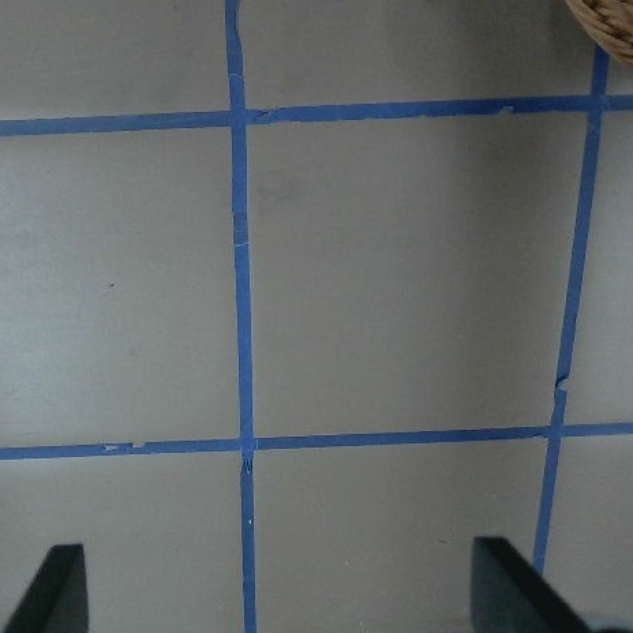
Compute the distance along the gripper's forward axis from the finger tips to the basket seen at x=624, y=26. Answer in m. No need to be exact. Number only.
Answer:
0.20
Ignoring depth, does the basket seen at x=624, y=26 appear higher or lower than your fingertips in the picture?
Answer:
higher
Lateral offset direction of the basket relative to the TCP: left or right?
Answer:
right
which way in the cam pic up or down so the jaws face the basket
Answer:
up
